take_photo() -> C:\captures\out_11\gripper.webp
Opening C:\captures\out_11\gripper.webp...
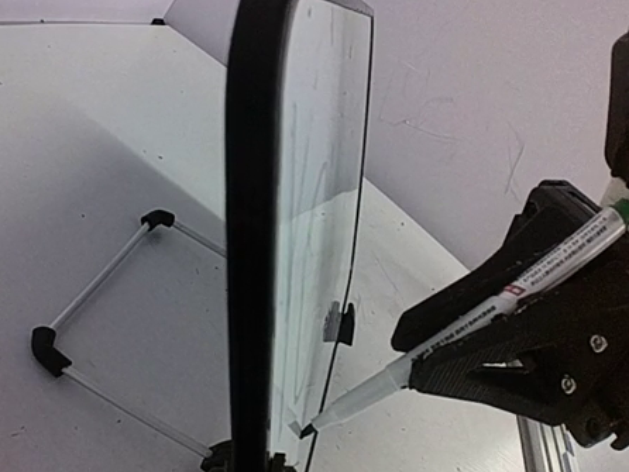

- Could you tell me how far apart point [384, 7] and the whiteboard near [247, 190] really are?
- 74.5 centimetres
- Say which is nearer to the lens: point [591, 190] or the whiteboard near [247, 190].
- The whiteboard near [247, 190]
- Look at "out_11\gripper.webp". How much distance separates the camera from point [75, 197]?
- 29.3 centimetres
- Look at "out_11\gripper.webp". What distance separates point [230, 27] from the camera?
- 76.1 centimetres
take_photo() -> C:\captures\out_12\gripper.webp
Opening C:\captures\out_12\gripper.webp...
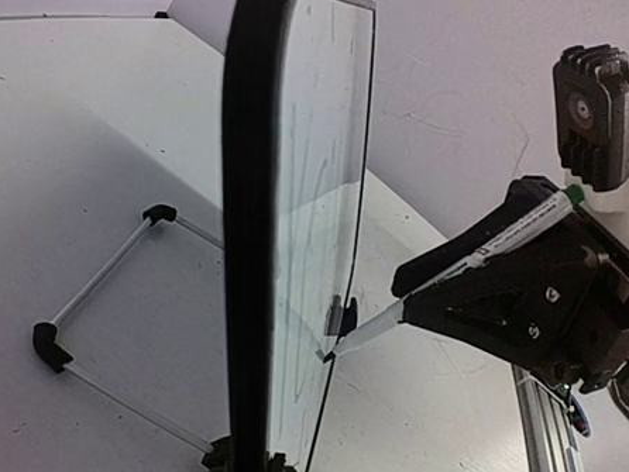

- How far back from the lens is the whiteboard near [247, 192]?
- 5.5 centimetres
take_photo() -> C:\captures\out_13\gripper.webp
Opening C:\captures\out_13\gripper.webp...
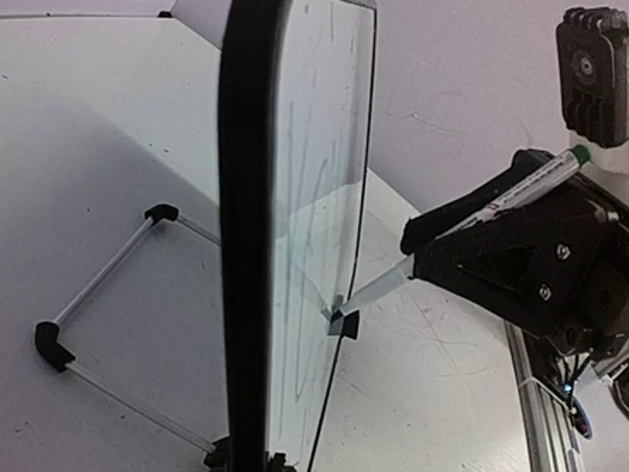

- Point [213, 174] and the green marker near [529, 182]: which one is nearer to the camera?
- The green marker near [529, 182]
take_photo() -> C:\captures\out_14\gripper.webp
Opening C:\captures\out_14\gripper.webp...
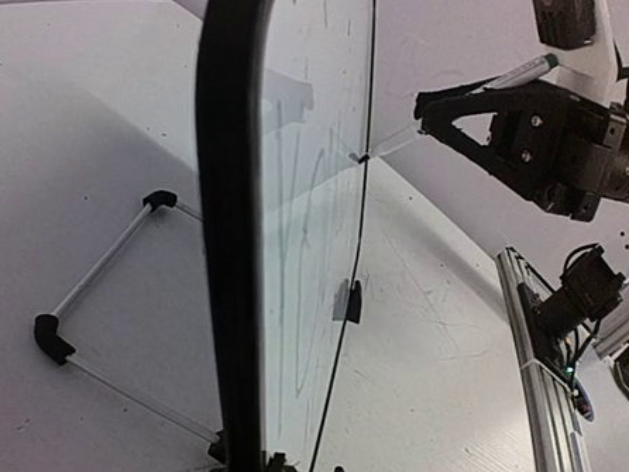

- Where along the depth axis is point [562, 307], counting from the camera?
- 62.4 centimetres
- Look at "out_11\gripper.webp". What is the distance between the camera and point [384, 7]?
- 69.9 centimetres
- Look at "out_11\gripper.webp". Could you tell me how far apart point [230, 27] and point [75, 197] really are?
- 57.4 centimetres
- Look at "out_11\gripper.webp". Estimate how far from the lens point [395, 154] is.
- 77.4 centimetres
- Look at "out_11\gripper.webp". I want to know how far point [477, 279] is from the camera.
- 15.3 centimetres
